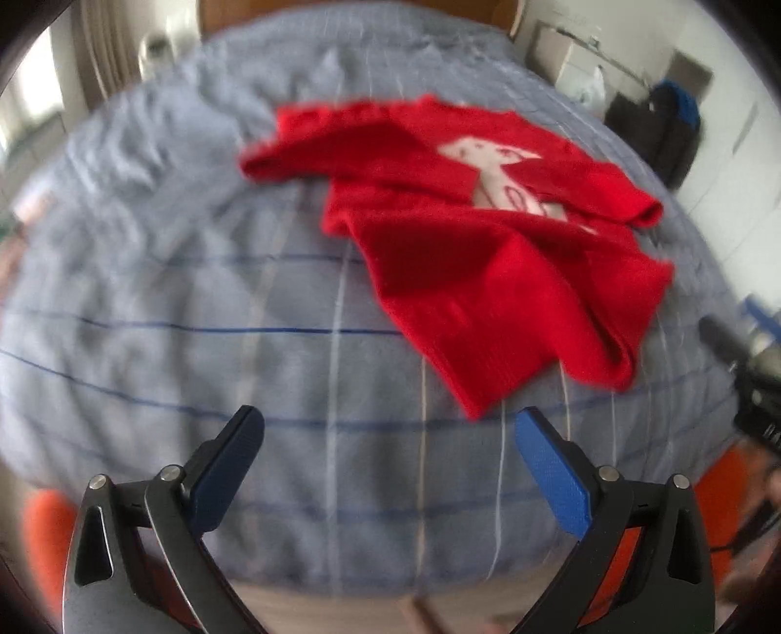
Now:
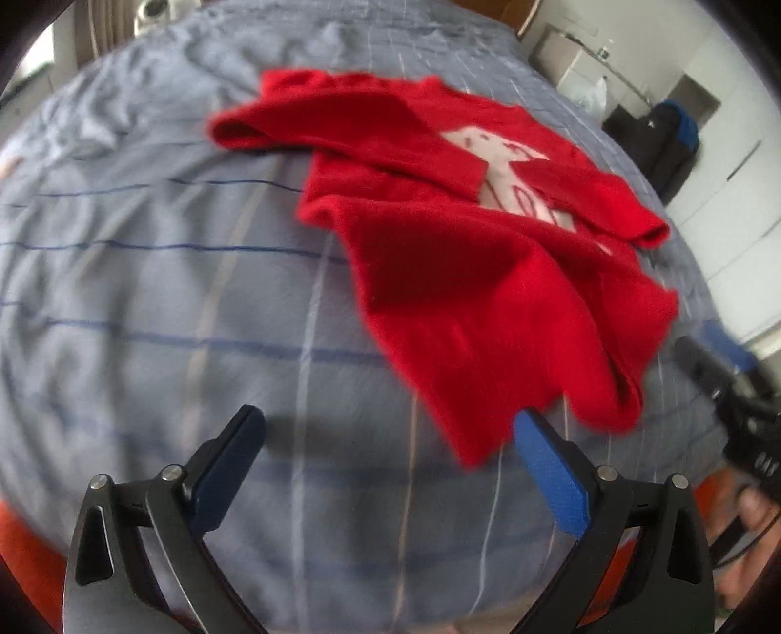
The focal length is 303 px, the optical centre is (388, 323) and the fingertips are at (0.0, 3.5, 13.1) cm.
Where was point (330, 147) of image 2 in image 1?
[342, 171]
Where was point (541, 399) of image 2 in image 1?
[534, 362]
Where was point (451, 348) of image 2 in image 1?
[450, 322]
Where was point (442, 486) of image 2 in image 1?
[453, 435]
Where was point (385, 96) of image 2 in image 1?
[386, 123]
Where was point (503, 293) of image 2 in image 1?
[490, 276]
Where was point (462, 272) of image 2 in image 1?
[453, 260]
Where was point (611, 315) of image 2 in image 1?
[600, 289]
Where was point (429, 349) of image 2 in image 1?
[432, 322]
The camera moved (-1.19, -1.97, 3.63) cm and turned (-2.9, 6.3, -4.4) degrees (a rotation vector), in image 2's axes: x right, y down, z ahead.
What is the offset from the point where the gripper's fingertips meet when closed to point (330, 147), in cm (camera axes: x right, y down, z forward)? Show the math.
Same point in image 1: (342, 171)
Lens distortion: too large to triangulate
Depth by eye ≈ 17.6 cm
Right of the camera ≈ -3.9 cm
Down from the camera ≈ -11.8 cm
From the fingertips = (right, down, depth) − fingertips = (-3.9, -11.8, 17.6) − (0.0, 3.5, 13.1) = (-3.9, -15.3, 4.5) cm
Between the fingers? no
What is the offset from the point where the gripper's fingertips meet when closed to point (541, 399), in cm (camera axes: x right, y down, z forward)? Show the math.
Same point in image 1: (534, 362)
Lens distortion: large, but it has little effect on this depth
Without the rotation = (534, 362) rotated by (2.9, -6.3, 4.4) degrees = (492, 354)
Parallax in x = 492 − 541 = -49 px
Pixels from centre = 492 − 388 = 104 px
Depth = (focal length × move right − pixels from centre × move ahead) ÷ parallax = (303 × (-1.19) − 104 × 3.63) ÷ (-49) = (-360.57 − 377.52) ÷ (-49) = -738.09 ÷ (-49) = 15.1 cm
Right of the camera ≈ 8.6 cm
Down from the camera ≈ 4.3 cm
From the fingertips = (right, down, depth) − fingertips = (8.6, 4.3, 15.1) − (0.0, 3.5, 13.1) = (8.6, 0.8, 2.0) cm
Between the fingers? no
